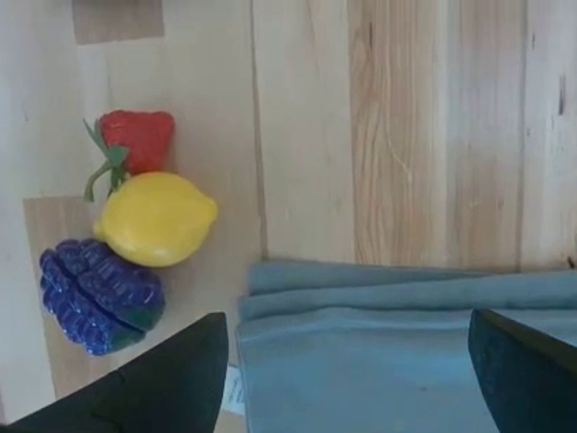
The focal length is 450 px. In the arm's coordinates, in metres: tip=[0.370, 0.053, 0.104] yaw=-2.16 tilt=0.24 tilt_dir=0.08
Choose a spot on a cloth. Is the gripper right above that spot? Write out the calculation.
Cloth: at (402, 379)
Going straight down, the gripper lands at: (364, 248)
Error right in the picture: about 0.021 m
Error up in the picture: about -0.063 m
Picture right, in the arm's axes = (cos(yaw), sin(yaw)) = (cos(-2.16), sin(-2.16)) = (-0.556, -0.831)
Picture up, in the arm's axes = (-sin(yaw), cos(yaw)) = (0.831, -0.556)
Move = error right * picture right + error up * picture up = 0.021 * (-0.556, -0.831) + (-0.063) * (0.831, -0.556) = (-0.064, 0.018) m
Target = tip + move = (0.370, 0.053) + (-0.064, 0.018) = (0.306, 0.071) m
Length of the move = sqrt((-0.064)^2 + 0.018^2) = 0.066 m
Lined up (within 0.02 m)? 0.066 >= 0.02, so no
